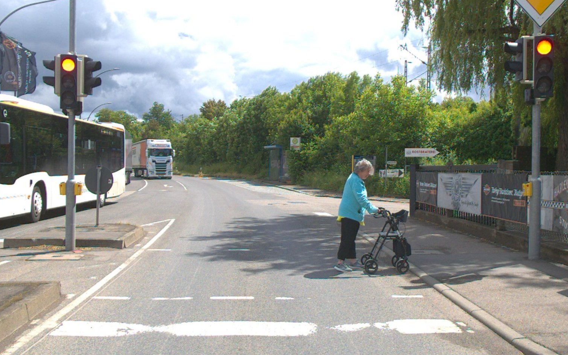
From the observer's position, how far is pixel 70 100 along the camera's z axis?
9941 mm

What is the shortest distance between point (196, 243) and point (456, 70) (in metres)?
12.7

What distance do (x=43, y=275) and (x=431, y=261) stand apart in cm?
555

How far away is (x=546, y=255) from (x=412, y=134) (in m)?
27.0

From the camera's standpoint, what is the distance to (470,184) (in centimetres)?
1283

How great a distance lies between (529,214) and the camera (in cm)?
969

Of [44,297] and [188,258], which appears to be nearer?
[44,297]

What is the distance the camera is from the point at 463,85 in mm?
19591

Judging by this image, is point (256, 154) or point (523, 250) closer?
point (523, 250)

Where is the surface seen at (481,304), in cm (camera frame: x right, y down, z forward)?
(206, 126, 634)

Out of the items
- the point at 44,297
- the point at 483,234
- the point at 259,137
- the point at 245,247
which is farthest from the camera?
the point at 259,137

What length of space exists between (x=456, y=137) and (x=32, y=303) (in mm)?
33903

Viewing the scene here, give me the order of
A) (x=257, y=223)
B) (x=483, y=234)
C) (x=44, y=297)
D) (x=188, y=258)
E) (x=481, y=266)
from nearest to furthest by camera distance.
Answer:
(x=44, y=297)
(x=481, y=266)
(x=188, y=258)
(x=483, y=234)
(x=257, y=223)

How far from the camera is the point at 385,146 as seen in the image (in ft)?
121

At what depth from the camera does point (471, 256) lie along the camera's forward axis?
9.41 meters

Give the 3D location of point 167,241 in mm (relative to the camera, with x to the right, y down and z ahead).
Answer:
(-2283, 1193, 11929)

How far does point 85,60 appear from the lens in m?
10.1

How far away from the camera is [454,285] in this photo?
7.36 metres

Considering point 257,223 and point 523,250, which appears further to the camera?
point 257,223

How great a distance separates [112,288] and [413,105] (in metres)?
29.9

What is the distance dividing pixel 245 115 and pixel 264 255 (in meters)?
55.5

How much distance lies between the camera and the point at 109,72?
2271 inches

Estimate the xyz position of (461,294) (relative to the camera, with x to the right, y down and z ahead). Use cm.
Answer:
(205, 128, 699)
